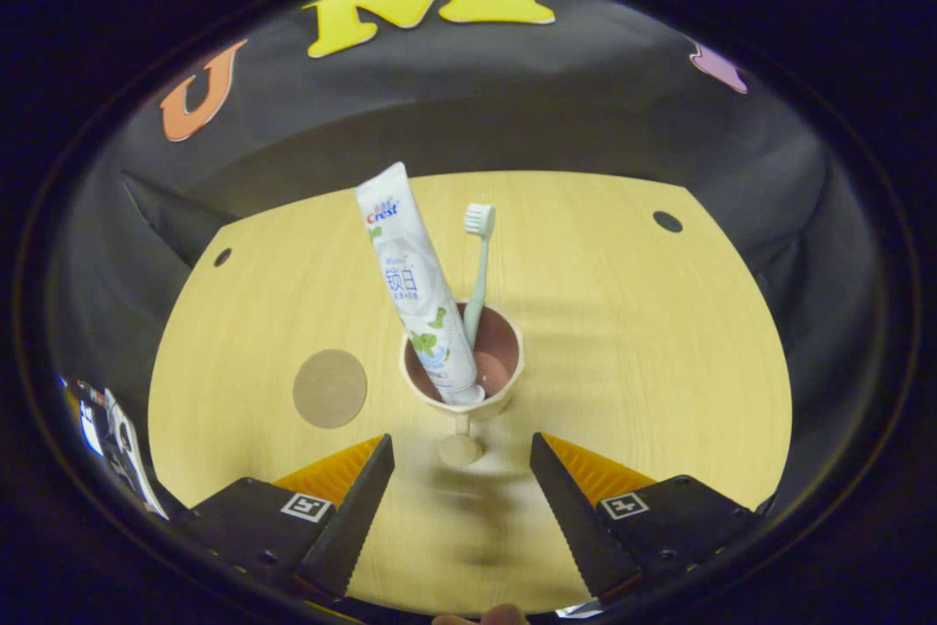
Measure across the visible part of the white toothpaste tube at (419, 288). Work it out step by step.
Actual size ≈ 3.1 cm
Endpoints: (392, 299), (445, 279)
Apparent size = √((445 - 392)² + (299 - 279)²) = 57 px
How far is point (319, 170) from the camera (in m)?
0.376
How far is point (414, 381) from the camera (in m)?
0.151
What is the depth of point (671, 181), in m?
0.360
